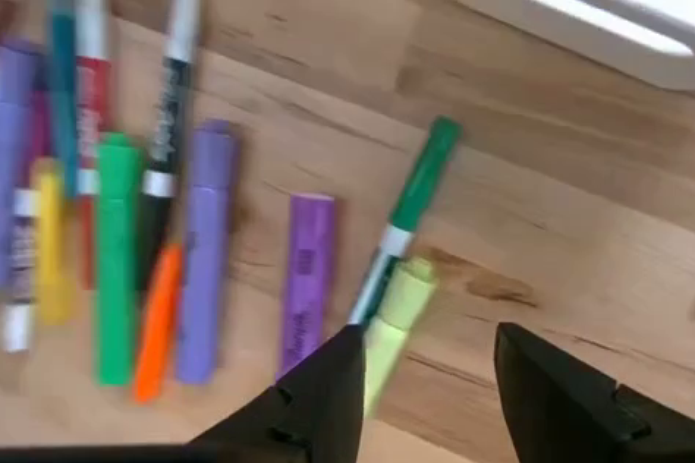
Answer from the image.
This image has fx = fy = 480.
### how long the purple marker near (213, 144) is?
0.12 m

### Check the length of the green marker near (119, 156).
0.12 m

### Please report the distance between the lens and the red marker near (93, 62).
0.21 m

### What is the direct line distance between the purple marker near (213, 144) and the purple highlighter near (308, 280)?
0.07 m

